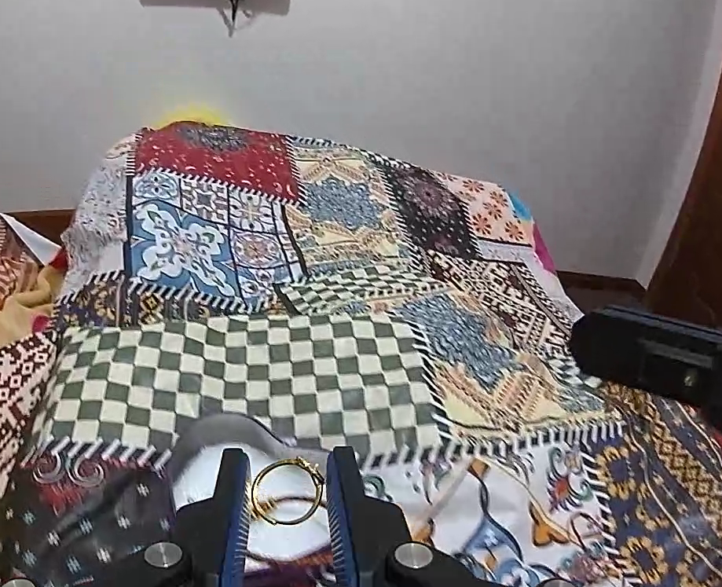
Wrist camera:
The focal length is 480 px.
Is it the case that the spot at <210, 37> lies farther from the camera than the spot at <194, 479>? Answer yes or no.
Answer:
yes
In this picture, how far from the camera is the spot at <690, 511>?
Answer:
26.9 cm
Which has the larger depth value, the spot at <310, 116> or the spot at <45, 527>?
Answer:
the spot at <310, 116>
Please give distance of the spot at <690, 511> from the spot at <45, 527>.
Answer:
41.7 cm
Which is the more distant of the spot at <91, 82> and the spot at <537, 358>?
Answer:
the spot at <91, 82>
